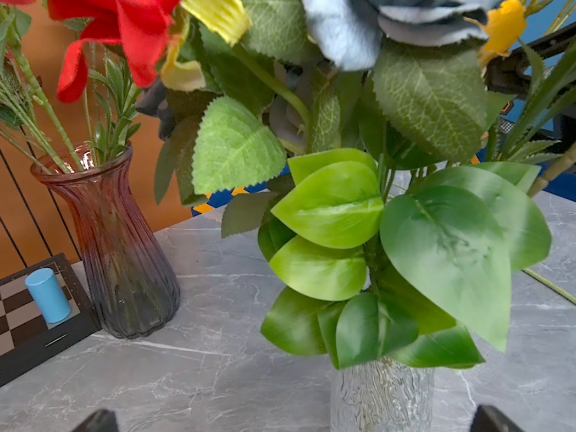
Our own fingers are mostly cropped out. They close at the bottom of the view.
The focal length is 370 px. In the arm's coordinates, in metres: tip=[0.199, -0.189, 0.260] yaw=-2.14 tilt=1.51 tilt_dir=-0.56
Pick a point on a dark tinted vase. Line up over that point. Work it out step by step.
Dark tinted vase: at (123, 248)
Spot straight below the gripper: below the image
Gap right in the image ≈ -0.208 m
Gap up in the image ≈ 0.292 m
Image right, in the arm's axes = (cos(yaw), sin(yaw)) = (cos(-2.14), sin(-2.14)) = (-0.539, -0.842)
Image up, in the arm's axes = (-sin(yaw), cos(yaw)) = (0.842, -0.539)
Move = gap right × image right + gap up × image up = -0.208 × (-0.539, -0.842) + 0.292 × (0.842, -0.539) = (0.358, 0.018) m
New position = tip + move = (0.199, -0.189) + (0.358, 0.018) = (0.557, -0.171) m
Distance to move = √(0.358² + 0.018²) = 0.358 m
Lined up before the move (within 0.02 m)? 0.358 ≥ 0.02, so no
